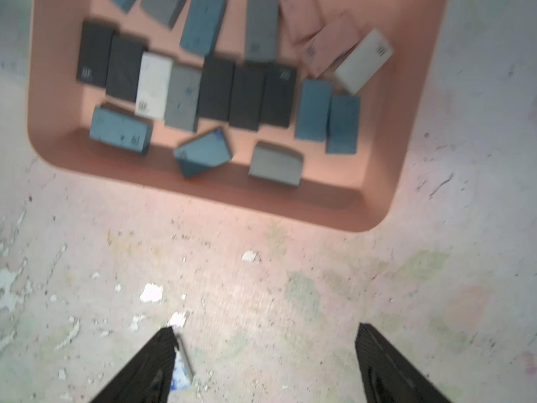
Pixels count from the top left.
Forward distance along the tool axis, fingertips to the erasers, in centimeters? A rough figure will do.
15 centimeters
In the photo, does the erasers appear to the left of the hand?
Yes
